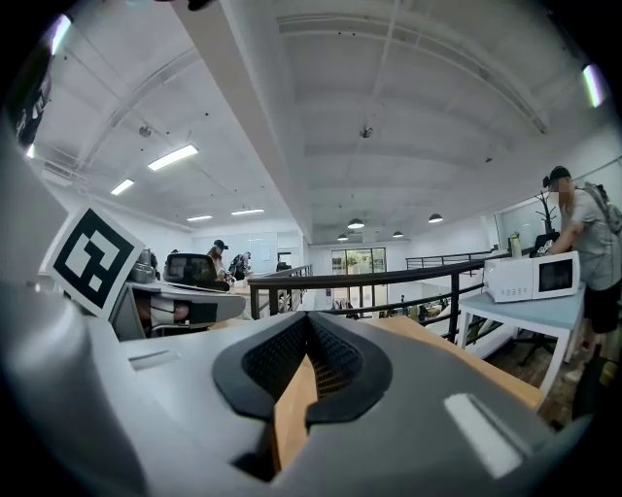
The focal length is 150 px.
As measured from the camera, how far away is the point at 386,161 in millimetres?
3408

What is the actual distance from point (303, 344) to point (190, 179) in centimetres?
548.8

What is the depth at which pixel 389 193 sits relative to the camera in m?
5.026

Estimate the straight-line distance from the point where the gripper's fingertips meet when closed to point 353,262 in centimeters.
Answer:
687.7

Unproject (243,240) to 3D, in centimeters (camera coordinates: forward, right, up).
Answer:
(549.0, -262.8, 18.8)

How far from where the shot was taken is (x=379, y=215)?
253.50 inches

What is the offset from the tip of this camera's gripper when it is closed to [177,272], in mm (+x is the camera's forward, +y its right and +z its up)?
(613, -816, -117)

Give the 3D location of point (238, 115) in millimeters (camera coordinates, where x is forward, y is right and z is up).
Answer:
(824, -538, 973)

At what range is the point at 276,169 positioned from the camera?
5.277ft

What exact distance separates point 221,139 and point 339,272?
20.772ft

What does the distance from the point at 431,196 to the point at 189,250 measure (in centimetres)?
1066.9

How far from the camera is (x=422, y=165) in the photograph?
336.6 cm

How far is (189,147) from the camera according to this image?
1618 millimetres

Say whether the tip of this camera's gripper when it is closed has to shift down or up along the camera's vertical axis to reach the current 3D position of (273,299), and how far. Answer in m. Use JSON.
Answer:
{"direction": "down", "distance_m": 0.320}

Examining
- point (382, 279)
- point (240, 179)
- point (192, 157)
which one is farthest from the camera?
point (240, 179)

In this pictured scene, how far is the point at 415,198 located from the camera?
5152 millimetres

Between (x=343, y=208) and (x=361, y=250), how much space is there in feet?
7.243

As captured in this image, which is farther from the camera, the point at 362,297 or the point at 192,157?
the point at 362,297

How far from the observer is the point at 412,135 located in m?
2.408

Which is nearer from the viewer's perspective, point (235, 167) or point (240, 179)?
point (235, 167)

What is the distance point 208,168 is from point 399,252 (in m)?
8.177

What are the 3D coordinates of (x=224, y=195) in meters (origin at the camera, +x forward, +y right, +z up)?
(4.911, -3.195, 1.859)

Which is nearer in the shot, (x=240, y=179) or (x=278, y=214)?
(x=240, y=179)

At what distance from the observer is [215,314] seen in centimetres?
12.7

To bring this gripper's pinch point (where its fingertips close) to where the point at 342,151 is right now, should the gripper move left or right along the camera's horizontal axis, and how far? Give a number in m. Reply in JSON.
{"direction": "right", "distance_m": 0.797}

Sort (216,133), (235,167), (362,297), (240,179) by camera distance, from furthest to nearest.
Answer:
(362,297)
(240,179)
(235,167)
(216,133)

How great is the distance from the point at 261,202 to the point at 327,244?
345.6 centimetres
